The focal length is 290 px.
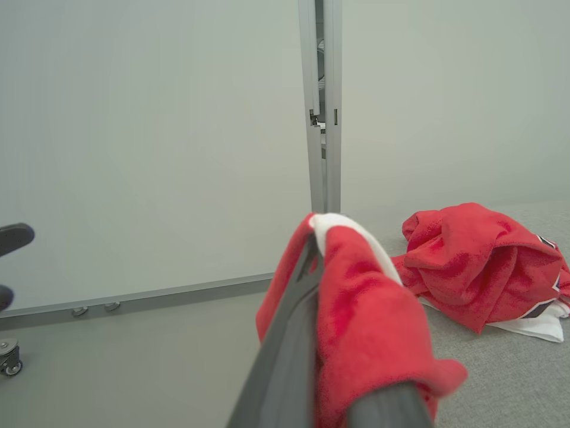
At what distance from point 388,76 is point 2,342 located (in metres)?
1.014

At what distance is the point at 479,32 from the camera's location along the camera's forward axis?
55.6 cm

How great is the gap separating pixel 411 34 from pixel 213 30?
0.388m

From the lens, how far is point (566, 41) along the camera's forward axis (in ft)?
1.855

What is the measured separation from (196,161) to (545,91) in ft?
2.737

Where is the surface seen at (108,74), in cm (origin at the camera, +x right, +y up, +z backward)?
(-32.1, 25.7, -56.1)

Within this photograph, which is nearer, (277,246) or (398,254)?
(398,254)

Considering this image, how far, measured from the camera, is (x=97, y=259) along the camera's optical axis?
2.376 ft

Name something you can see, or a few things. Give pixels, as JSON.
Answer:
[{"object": "shorts", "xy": [368, 321]}]

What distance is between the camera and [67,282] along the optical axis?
0.745 metres

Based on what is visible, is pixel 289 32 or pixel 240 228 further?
pixel 240 228

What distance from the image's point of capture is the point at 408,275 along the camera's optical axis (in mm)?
283

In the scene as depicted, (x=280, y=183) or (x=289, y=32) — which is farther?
(x=280, y=183)

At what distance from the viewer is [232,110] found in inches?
23.89

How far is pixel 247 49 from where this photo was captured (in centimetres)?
56.1

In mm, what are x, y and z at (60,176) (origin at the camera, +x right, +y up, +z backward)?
(-452, 77, -634)

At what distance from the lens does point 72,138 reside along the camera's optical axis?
60.4 cm

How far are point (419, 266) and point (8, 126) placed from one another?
753 mm
